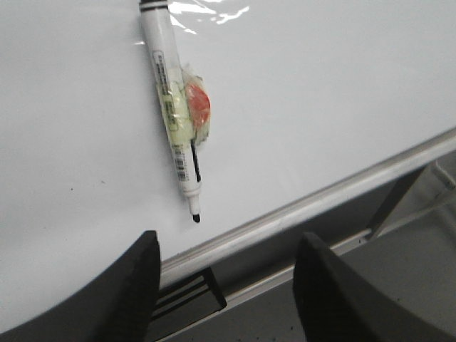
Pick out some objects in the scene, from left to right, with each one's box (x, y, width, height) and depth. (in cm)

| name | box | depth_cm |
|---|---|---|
| white marker | [140, 0, 61, 222] | 17.9 |
| small candy wrapper | [182, 65, 29, 80] | 20.9 |

